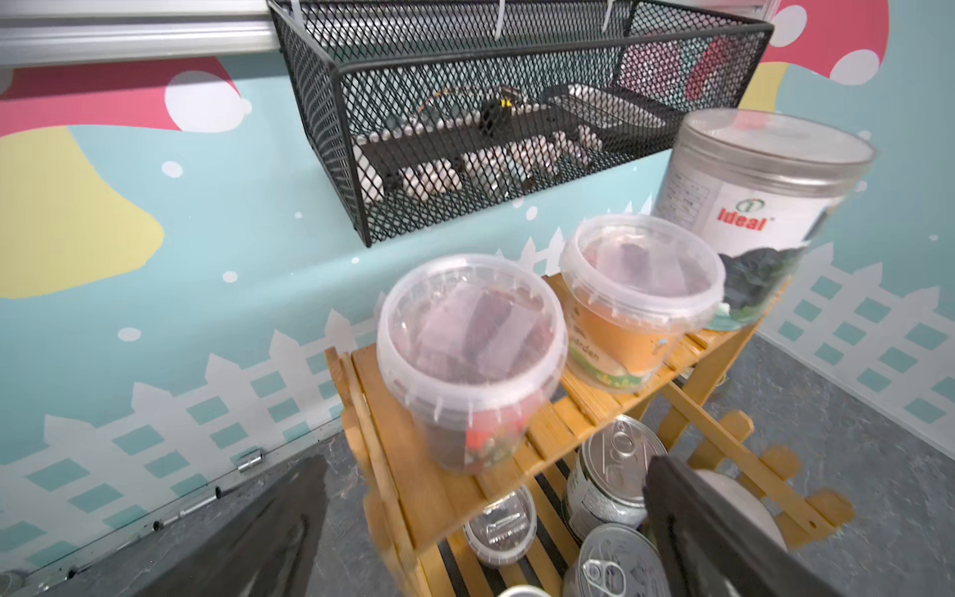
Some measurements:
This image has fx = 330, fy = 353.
Operator: Tell me how much farther the gripper must advance to line up with the orange tub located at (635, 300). A rough figure will do. Say it as you would aloud.
Robot: Fifty-two millimetres
Operator: Tell me whether the orange tub is above or below the gripper axis in the wrist view, and how far. A rough figure will do. Say it as you would aloud.
Robot: Twenty-five millimetres up
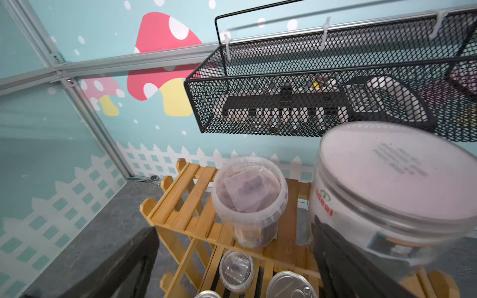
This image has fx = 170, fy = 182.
Operator: Tell me how much farther the gripper must advance to line up with the big white-lidded jar located at (397, 186). A rough figure will do. Say it as you would aloud.
Robot: Eleven millimetres
Operator: Tell me whether the big white-lidded jar located at (397, 186) is above or below the gripper axis in the wrist view, and how far. A rough figure will do. Say it as you would aloud.
Robot: Twenty-seven millimetres up
